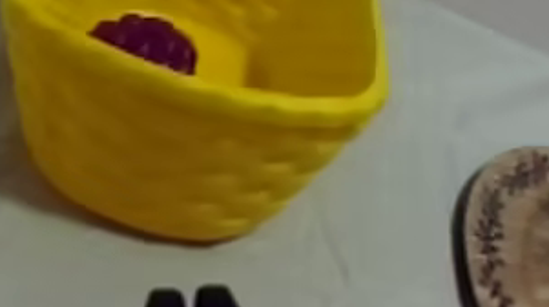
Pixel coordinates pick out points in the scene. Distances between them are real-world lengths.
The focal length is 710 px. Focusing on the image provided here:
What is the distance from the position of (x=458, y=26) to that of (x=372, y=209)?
31.9cm

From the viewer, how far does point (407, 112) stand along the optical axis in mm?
538

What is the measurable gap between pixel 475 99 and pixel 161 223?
343 millimetres

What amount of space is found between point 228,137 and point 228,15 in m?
0.222

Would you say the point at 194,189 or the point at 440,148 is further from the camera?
the point at 440,148

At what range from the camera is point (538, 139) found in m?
0.574

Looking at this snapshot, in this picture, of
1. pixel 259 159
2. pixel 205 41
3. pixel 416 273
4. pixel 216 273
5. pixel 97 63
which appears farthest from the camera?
pixel 205 41

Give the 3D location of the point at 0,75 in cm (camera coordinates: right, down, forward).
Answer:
(-16.7, -4.8, 40.8)

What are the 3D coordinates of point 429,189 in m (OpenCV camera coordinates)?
(0.106, 0.024, 0.475)

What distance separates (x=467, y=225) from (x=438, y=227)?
1.9 cm

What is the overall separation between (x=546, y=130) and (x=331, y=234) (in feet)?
0.935

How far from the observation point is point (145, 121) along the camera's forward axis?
0.965ft

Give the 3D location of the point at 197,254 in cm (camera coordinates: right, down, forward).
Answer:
(-4.0, 5.3, 36.6)

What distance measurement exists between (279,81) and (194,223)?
15.3cm

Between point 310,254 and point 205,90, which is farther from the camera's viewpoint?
point 310,254

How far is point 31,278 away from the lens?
0.318m

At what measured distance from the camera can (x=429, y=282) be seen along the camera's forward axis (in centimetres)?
40.8

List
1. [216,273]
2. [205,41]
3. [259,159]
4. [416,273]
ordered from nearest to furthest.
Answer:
[259,159] < [216,273] < [416,273] < [205,41]

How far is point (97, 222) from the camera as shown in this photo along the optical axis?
14.06 inches

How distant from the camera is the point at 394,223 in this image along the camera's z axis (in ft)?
1.430

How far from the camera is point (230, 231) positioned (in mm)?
362

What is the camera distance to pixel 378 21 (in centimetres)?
36.9

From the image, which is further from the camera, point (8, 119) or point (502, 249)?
point (502, 249)
